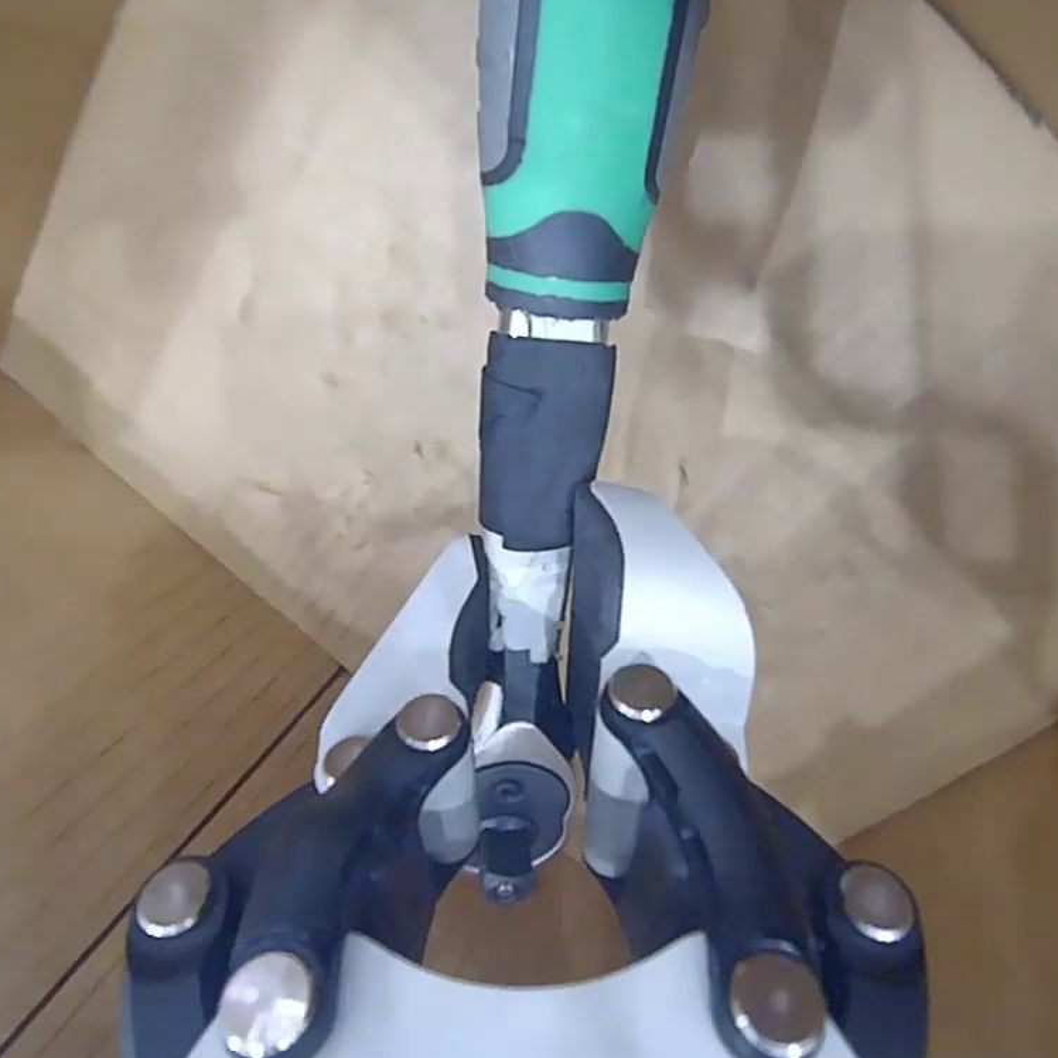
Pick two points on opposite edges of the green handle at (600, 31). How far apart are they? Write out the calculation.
True size ≈ 2.8 cm
Opposite edges: (479, 14), (694, 44)
Size in pixels = √((694 - 479)² + (44 - 14)²) = 217 px
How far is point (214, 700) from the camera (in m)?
0.185
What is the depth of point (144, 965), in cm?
6.6
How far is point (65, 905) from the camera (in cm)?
13.3
